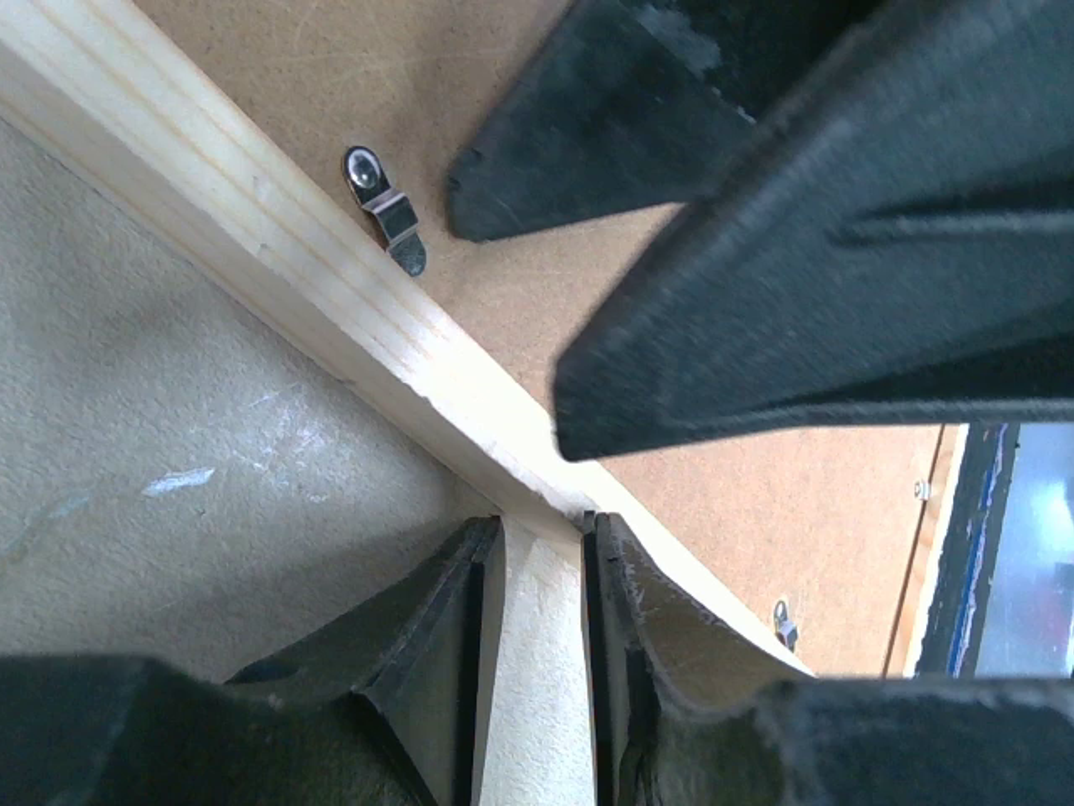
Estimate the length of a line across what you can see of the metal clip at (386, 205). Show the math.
Actual span: about 2.2 cm
Edges: (351, 148), (423, 267)
Apparent span = sqrt((423 - 351)^2 + (267 - 148)^2) = 139 px
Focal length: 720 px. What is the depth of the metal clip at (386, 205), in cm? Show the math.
Depth = focal length * actual span / apparent span = 720 * 2.2 / 139 = 11.4 cm
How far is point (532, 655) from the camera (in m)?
0.17
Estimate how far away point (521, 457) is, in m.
0.13
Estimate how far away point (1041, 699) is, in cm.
3.2
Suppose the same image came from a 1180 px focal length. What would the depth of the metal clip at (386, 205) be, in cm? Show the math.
Depth = focal length * actual span / apparent span = 1180 * 2.2 / 139 = 18.7 cm
